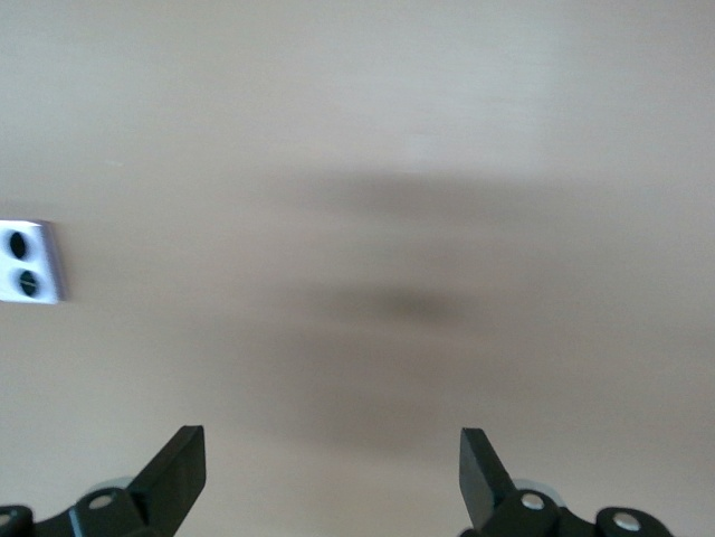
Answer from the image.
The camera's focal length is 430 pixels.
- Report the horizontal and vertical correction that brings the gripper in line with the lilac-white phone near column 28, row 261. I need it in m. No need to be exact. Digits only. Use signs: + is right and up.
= -0.32, 0.05
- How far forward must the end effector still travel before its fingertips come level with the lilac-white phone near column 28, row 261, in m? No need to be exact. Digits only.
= 0.27
